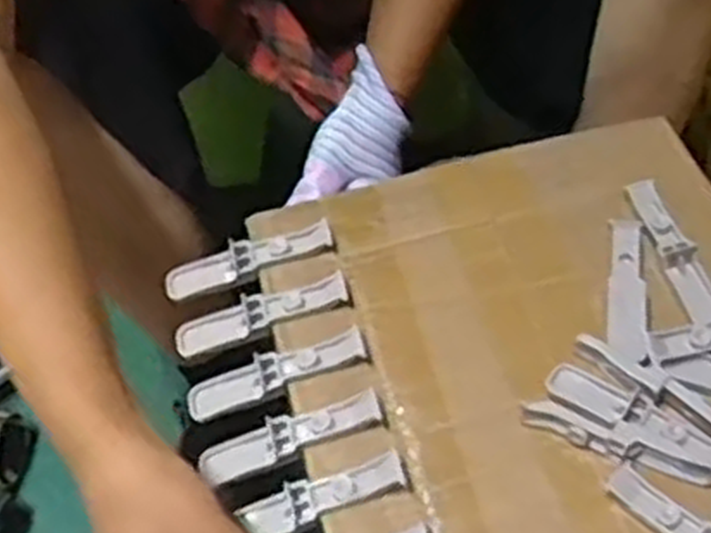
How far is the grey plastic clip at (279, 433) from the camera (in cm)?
52.9
